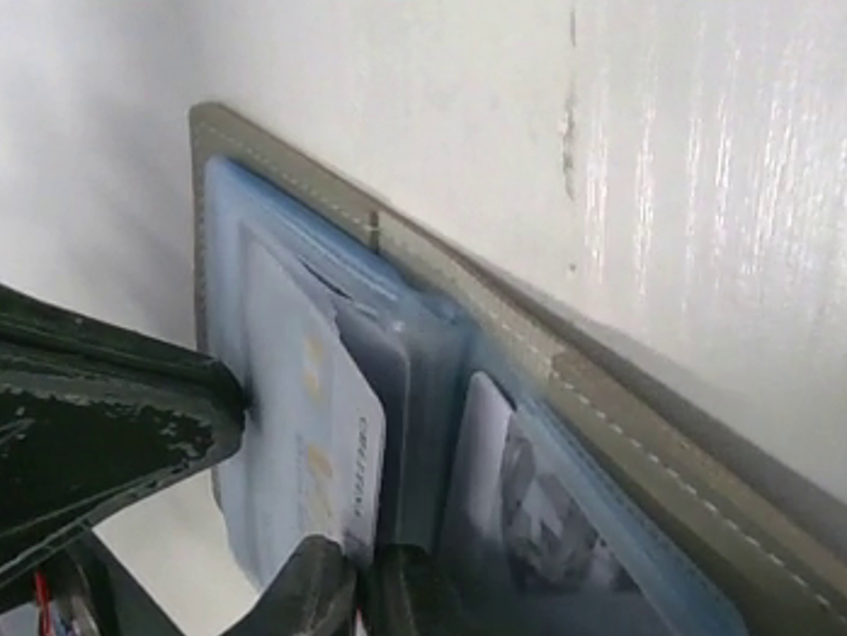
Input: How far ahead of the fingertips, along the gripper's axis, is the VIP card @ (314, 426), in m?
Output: 0.023 m.
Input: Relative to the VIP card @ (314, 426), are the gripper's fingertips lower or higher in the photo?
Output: Lower.
